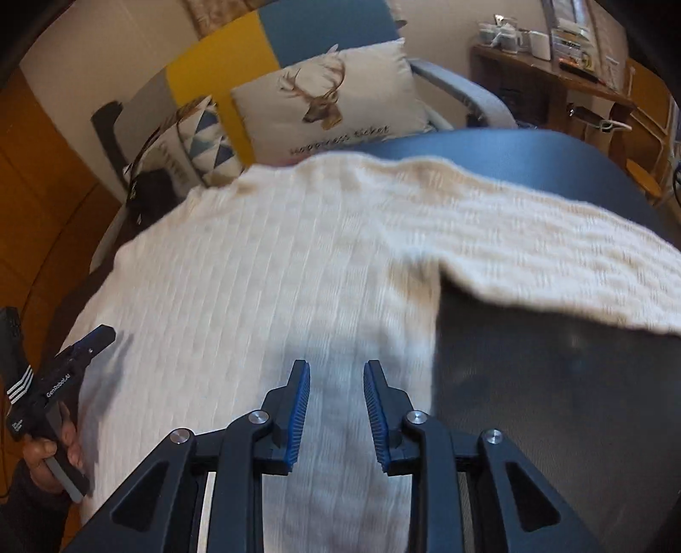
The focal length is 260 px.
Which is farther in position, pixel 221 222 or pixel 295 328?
pixel 221 222

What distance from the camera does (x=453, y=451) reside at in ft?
0.198

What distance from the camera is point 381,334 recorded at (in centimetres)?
17.0

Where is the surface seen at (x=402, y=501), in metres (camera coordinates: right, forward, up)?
(0.038, 0.112, -0.116)

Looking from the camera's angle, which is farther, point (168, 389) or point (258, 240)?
point (258, 240)

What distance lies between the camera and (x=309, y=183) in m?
0.274

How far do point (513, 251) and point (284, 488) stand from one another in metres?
0.236

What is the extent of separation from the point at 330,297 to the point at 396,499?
0.147 meters

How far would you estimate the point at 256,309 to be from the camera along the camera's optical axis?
0.214m

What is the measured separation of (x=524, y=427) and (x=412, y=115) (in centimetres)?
71.3

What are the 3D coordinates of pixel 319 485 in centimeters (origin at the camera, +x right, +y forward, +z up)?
(-1.0, 13.1, -11.6)

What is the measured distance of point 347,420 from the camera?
15.0 centimetres

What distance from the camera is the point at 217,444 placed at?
69 millimetres

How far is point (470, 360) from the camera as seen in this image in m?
0.143

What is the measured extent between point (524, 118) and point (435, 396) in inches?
43.96

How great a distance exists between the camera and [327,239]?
0.745 ft

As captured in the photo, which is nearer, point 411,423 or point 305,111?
point 411,423

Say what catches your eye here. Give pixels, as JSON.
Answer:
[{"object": "dark bench", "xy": [553, 383]}]
